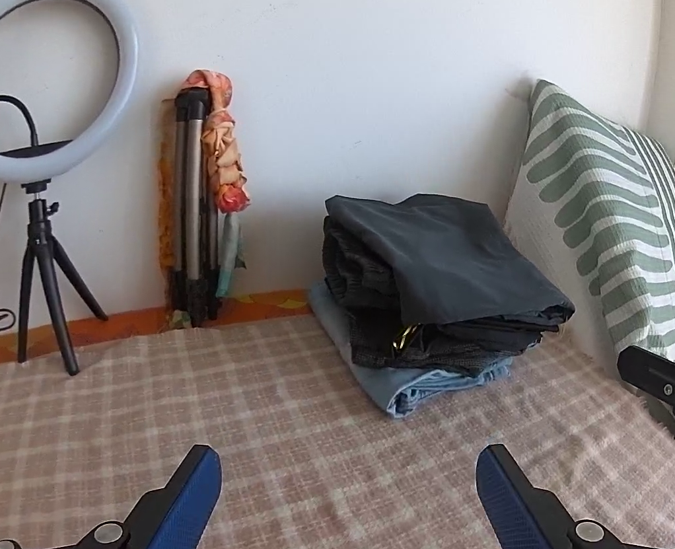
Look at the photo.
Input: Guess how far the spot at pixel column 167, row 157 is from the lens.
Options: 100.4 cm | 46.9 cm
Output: 46.9 cm
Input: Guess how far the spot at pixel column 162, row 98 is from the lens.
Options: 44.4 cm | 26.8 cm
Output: 44.4 cm
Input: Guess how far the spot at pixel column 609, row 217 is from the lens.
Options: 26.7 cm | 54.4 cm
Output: 54.4 cm
